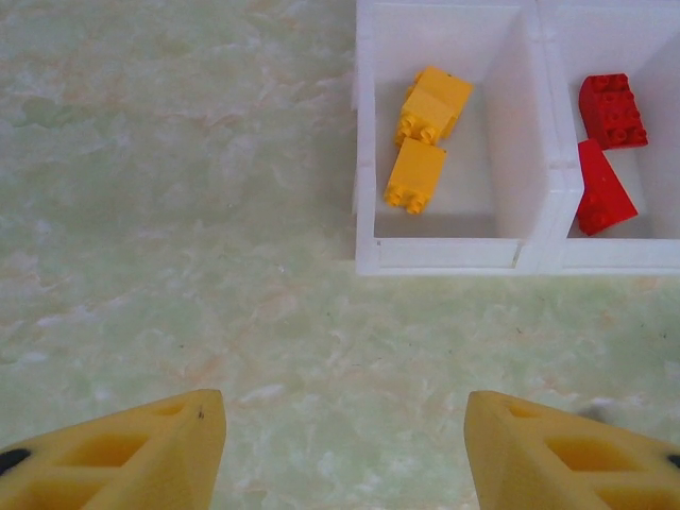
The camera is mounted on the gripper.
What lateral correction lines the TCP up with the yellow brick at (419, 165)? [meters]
0.050 meters to the right

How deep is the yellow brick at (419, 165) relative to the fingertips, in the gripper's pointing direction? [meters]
0.218 meters

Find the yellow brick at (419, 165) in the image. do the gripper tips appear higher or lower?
lower

